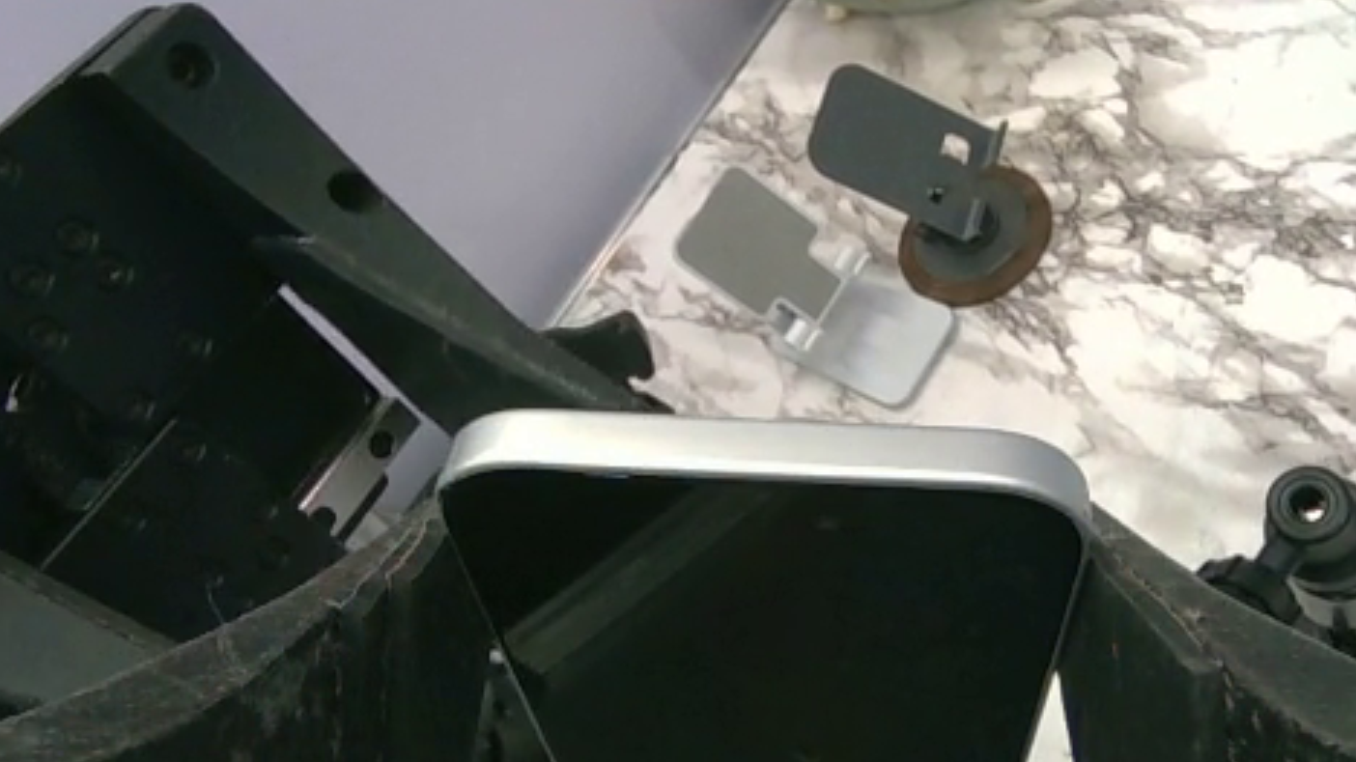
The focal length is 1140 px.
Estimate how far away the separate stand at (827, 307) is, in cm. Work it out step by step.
Actual size: about 15.4 cm
Edges: (695, 217), (925, 374)
Apparent size = sqrt((925 - 695)^2 + (374 - 217)^2) = 278 px
Distance from the camera = focal length * actual size / apparent size = 1140 * 15.4 / 278 = 63.2 cm
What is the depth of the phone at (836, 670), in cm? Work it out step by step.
Actual size: about 6.7 cm
Edges: (505, 655), (1047, 680)
Apparent size = sqrt((1047 - 505)^2 + (680 - 655)^2) = 543 px
Distance from the camera = focal length * actual size / apparent size = 1140 * 6.7 / 543 = 14.1 cm
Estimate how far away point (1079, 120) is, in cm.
66.7
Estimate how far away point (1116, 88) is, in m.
0.66
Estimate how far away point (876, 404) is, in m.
0.65
